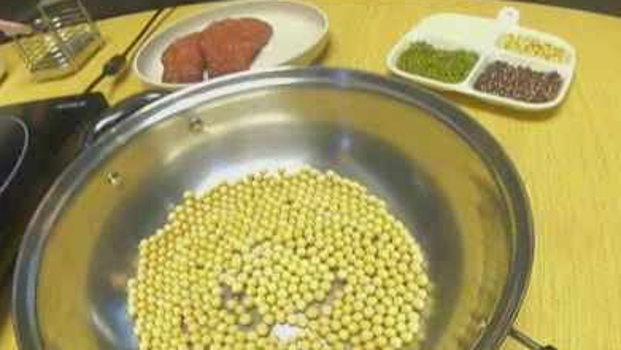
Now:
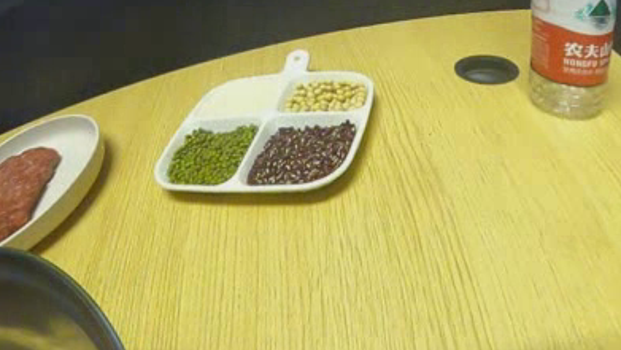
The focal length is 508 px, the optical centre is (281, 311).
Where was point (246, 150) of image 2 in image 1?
[470, 67]
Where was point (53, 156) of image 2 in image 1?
[267, 28]
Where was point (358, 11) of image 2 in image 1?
out of view
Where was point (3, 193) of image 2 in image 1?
[220, 44]
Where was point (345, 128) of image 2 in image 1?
[553, 75]
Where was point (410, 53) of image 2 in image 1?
[600, 38]
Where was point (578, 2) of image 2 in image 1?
out of view
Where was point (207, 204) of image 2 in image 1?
hidden
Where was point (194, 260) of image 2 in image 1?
hidden
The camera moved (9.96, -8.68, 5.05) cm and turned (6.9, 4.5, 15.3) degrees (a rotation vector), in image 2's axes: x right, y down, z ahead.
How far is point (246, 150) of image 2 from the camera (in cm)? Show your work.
Match in image 1: (470, 67)
Lens distortion: too large to triangulate
Depth ≈ 36.4 cm
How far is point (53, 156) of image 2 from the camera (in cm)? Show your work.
Match in image 1: (267, 28)
Lens distortion: too large to triangulate
Depth ≈ 46.2 cm
